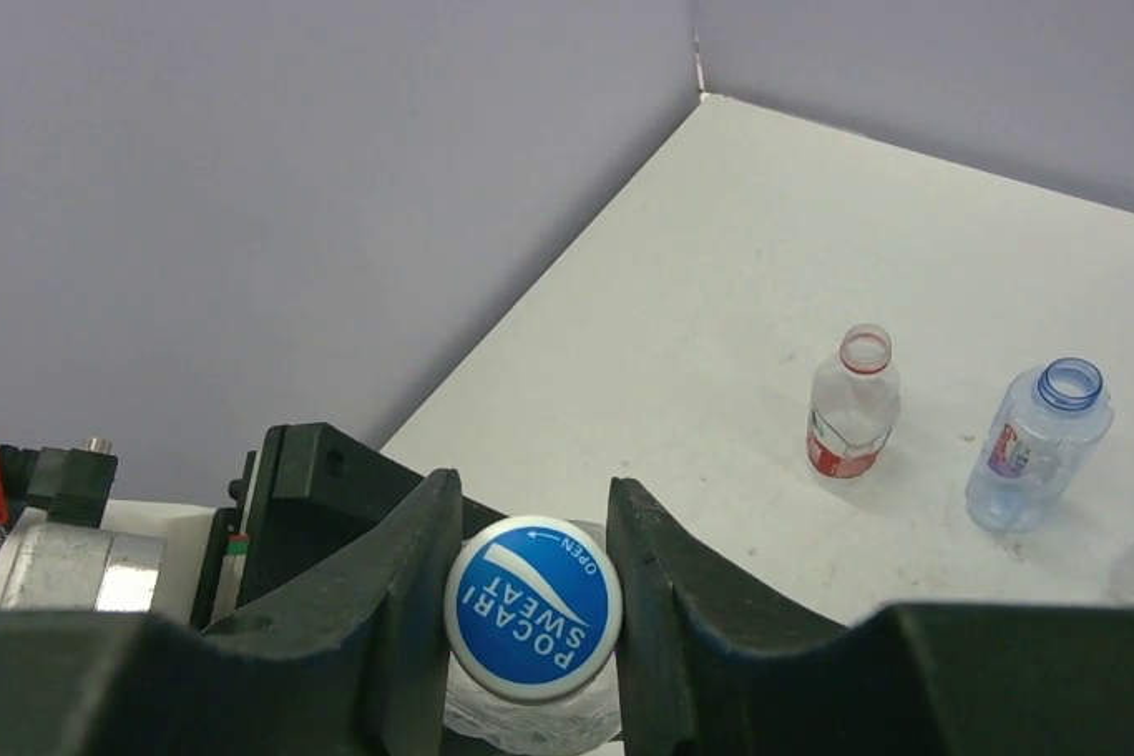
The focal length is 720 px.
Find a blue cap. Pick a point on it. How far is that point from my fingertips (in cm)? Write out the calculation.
Where the fingertips would meet: pixel (532, 486), depth ≈ 14.9 cm
Blue cap: pixel (535, 585), depth ≈ 11.2 cm
Forward = object depth − fingertip depth = 11.2 − 14.9 = -3.7 cm
Right of the fingertips ≈ 0.1 cm
Down from the fingertips ≈ 1.1 cm
Straight-line distance = √(forward² + right² + down²) = √((-3.7)² + 0.1² + 1.1²) = 3.9 cm
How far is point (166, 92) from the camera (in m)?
0.462
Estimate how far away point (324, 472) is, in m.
0.190
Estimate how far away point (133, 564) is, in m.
0.136
